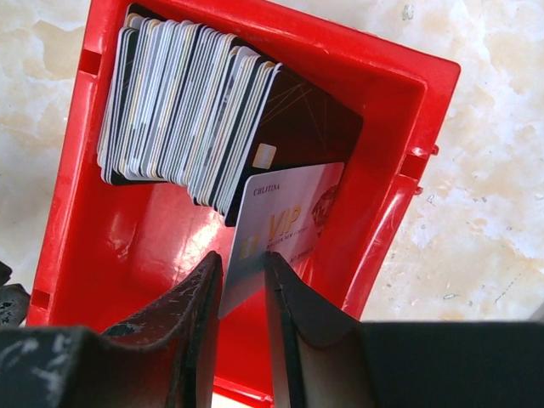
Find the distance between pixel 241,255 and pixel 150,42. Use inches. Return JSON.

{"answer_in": 3.0}

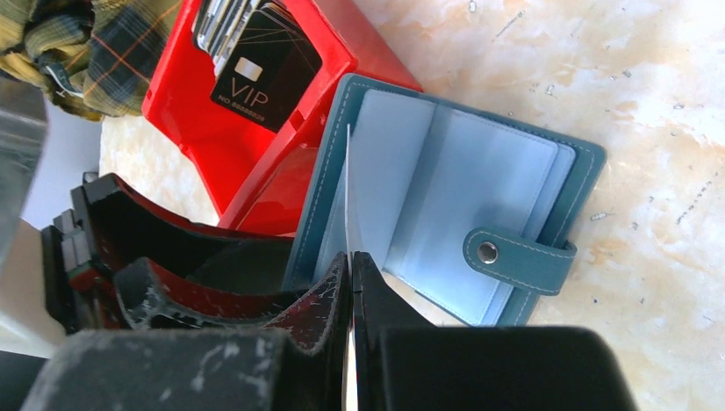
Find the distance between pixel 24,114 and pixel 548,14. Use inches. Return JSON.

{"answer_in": 7.4}

